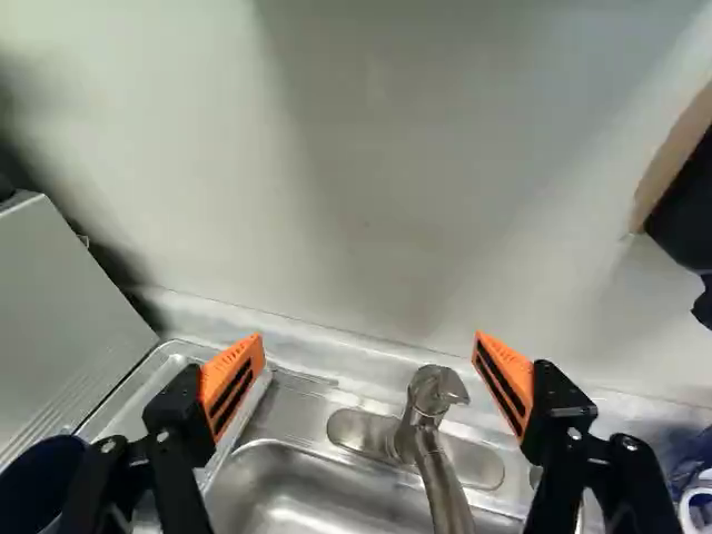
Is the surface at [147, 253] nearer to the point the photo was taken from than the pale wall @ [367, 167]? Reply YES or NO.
NO

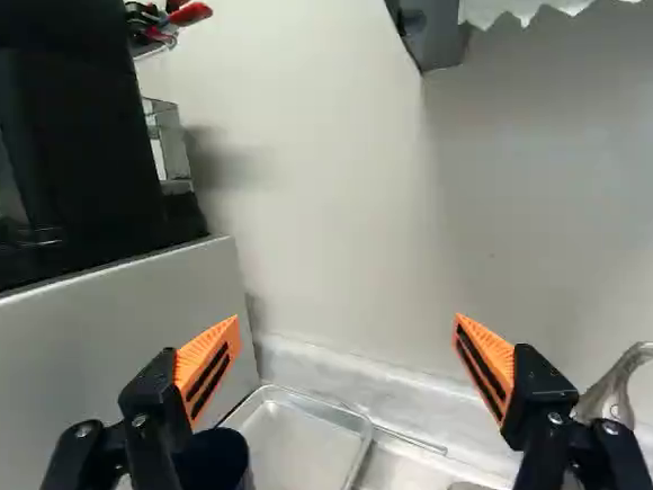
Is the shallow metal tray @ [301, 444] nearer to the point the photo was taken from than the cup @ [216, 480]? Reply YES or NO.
NO

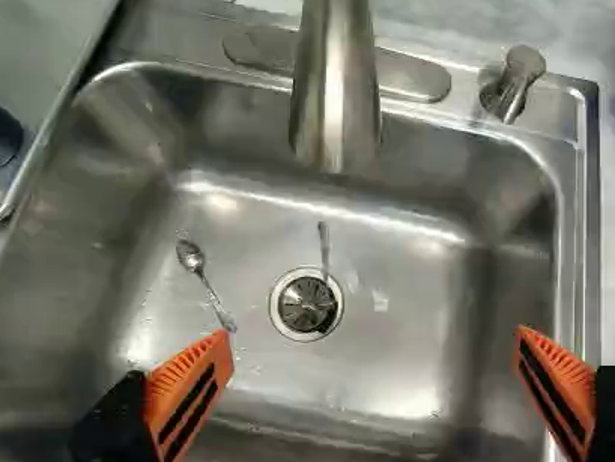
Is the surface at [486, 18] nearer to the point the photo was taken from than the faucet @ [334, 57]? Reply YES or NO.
NO

